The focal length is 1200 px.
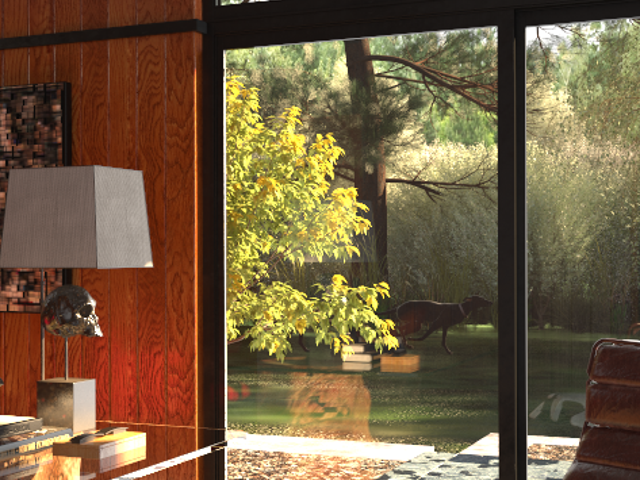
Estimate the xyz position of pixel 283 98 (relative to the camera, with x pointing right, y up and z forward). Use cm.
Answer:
(-13, 50, 426)

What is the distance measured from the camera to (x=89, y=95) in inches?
175

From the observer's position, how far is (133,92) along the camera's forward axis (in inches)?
172

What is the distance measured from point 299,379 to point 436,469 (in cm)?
56

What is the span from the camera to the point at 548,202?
3.99 metres

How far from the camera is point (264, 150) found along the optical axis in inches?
169

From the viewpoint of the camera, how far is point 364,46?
416 cm

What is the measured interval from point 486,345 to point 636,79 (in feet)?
3.17

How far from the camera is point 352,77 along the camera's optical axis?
4.18 meters

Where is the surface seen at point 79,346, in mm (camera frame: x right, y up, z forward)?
(-906, -403, 4450)

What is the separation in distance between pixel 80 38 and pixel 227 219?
891 mm

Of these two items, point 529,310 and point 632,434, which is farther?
point 529,310

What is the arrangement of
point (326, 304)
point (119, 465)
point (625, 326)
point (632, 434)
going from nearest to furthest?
point (119, 465) < point (632, 434) < point (625, 326) < point (326, 304)

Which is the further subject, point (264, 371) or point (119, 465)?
point (264, 371)

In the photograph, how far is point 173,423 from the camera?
4308 mm

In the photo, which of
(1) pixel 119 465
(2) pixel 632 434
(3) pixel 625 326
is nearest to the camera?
(1) pixel 119 465

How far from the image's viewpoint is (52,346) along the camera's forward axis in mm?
4489

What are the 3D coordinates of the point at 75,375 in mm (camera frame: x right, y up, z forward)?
(-922, -510, 4451)

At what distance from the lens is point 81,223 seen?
3146 millimetres

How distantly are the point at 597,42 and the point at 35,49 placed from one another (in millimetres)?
2047

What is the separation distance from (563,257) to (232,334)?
118cm

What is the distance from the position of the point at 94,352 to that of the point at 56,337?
18cm

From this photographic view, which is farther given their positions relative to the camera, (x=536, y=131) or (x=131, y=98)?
(x=131, y=98)
